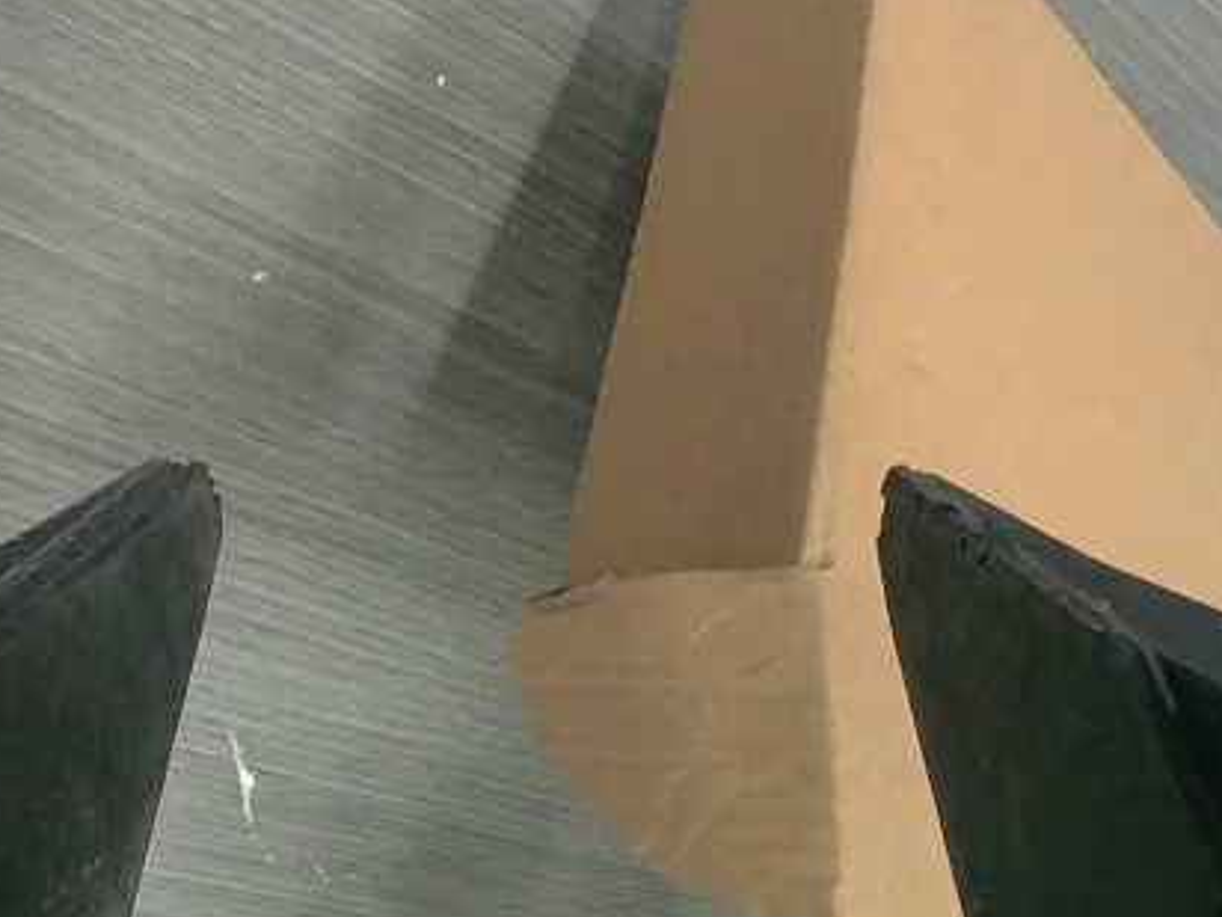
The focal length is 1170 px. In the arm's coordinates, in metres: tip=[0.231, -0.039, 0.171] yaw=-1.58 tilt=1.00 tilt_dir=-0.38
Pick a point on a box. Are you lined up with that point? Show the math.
Box: at (920, 250)
Spot straight below the gripper: (238, 439)
Offset right in the image ≈ 0.108 m
Offset up in the image ≈ 0.041 m
Image right, in the arm's axes = (cos(yaw), sin(yaw)) = (cos(-1.58), sin(-1.58)) = (-0.009, -1.000)
Image up, in the arm's axes = (-sin(yaw), cos(yaw)) = (1.000, -0.009)
Move = offset right × image right + offset up × image up = 0.108 × (-0.009, -1.000) + 0.041 × (1.000, -0.009) = (0.040, -0.108) m
Goal = tip + move = (0.231, -0.039) + (0.040, -0.108) = (0.271, -0.147) m
Length of the move = √(0.040² + (-0.108)²) = 0.115 m
Lined up (within 0.02 m)? 0.115 ≥ 0.02, so no
